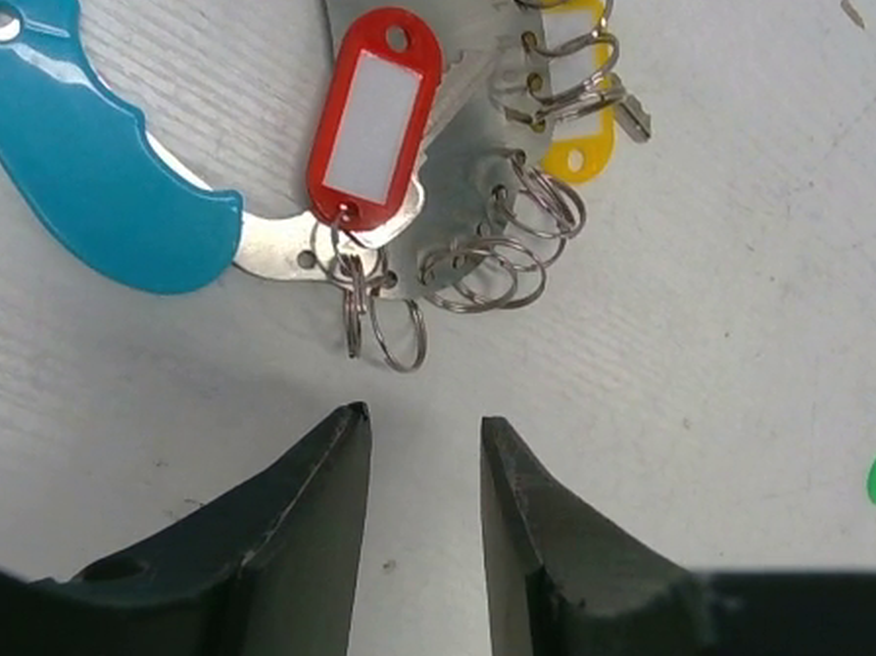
[request] Does moving the red tag at (387,75) leftward, as the camera sees it, eat into the gap between it and the yellow tag at (579,155)?
[reply] No.
[request] If an outpainting tool extended the scene outward past the yellow tag at (579,155), away from the red tag at (387,75), which border would grow, left or right?
[reply] Right.
